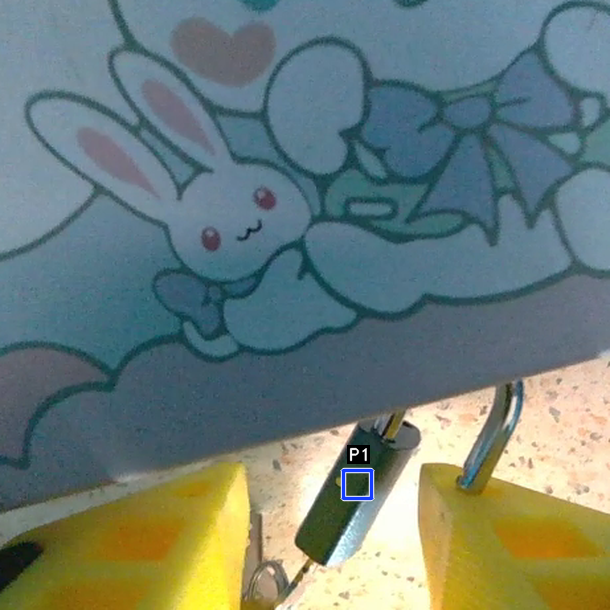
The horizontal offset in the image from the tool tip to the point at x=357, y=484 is 4 mm to the right.
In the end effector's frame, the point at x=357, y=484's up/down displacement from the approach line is 3 mm up.
